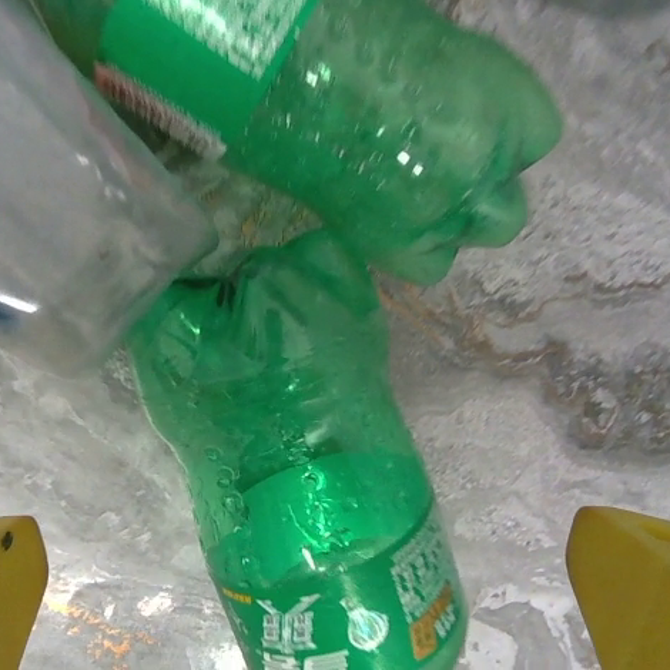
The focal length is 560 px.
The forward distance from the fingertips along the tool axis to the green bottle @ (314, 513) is 1.8cm.
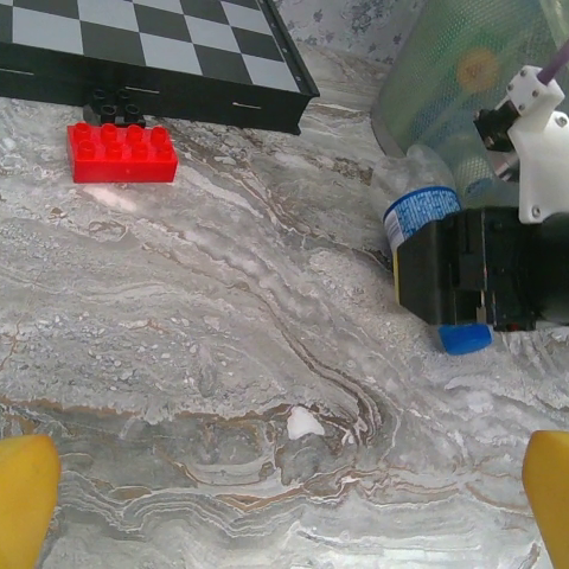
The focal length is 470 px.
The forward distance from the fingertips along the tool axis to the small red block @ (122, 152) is 22.6cm.
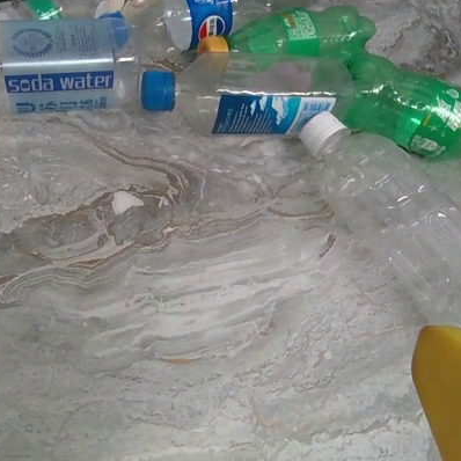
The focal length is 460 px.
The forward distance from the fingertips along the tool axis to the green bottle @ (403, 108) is 28.0cm.
